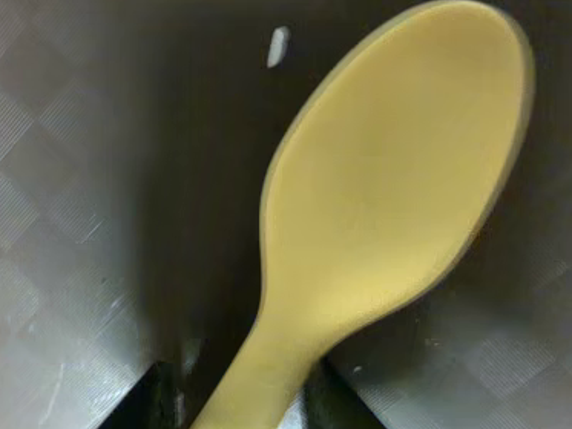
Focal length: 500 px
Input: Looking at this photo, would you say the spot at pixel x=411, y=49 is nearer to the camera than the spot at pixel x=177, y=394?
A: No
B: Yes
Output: B
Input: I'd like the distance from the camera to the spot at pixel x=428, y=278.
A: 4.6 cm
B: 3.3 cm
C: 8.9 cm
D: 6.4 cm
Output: C
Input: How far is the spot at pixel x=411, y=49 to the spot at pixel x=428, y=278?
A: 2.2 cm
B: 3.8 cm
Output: B
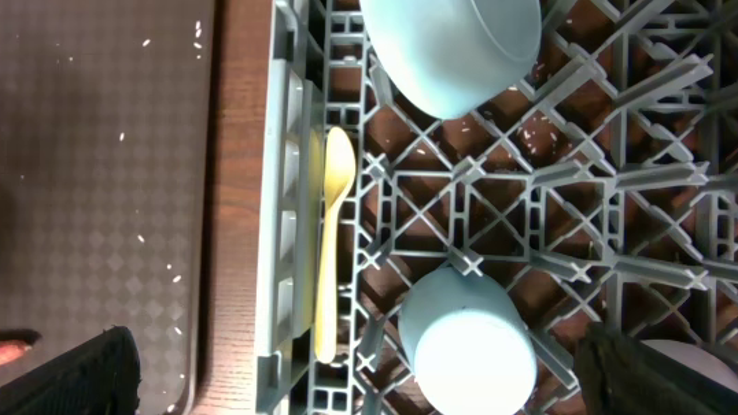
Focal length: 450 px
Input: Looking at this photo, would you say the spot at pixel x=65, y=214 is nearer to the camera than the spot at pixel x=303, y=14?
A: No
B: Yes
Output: A
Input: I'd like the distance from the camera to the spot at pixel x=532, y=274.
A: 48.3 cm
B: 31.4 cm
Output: B
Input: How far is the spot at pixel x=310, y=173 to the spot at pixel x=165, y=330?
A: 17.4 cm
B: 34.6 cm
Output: A
